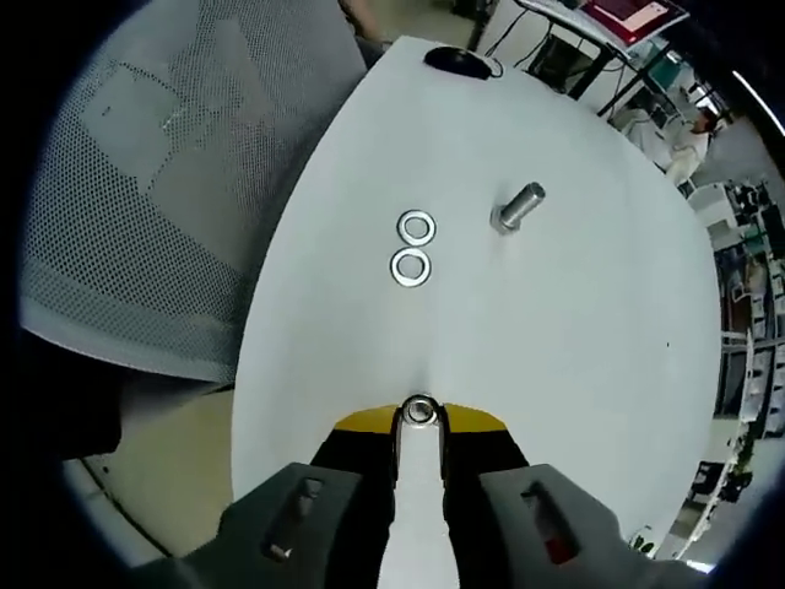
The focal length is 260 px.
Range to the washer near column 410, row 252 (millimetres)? ~230 mm
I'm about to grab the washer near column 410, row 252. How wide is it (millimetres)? ~35 mm
